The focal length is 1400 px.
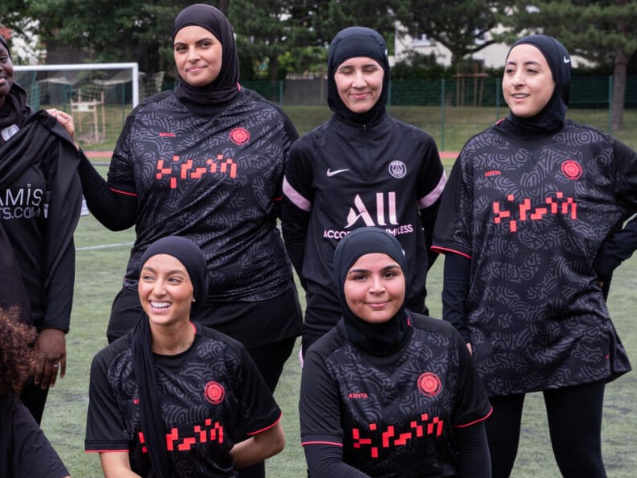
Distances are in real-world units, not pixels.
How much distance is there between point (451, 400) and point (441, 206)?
28.3 inches

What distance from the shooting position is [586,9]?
4354cm

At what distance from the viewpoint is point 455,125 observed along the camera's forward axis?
145 feet

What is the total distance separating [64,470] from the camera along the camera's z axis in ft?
12.2

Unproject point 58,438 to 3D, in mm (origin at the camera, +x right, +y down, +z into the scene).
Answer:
(-1216, 937, 6475)

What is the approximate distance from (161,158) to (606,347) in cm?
145

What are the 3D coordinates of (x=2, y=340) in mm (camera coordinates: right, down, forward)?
(-838, 269, 3654)

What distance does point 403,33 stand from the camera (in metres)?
49.5

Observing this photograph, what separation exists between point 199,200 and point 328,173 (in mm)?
410

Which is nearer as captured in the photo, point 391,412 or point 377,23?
point 391,412

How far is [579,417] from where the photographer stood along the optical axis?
415 cm

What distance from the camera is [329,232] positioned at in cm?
434

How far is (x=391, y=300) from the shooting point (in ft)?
12.2

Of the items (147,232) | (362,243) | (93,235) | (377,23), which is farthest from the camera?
(377,23)

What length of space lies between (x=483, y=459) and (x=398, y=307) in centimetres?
51

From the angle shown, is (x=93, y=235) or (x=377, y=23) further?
(x=377, y=23)

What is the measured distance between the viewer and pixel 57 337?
4.24 meters

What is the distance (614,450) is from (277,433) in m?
2.88

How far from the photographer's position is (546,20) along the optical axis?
44371mm

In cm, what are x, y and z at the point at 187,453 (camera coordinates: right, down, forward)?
(-36, 59, 383)

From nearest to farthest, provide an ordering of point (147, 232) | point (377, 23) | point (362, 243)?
point (362, 243), point (147, 232), point (377, 23)

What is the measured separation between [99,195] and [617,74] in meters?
41.4

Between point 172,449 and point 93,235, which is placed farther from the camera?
point 93,235
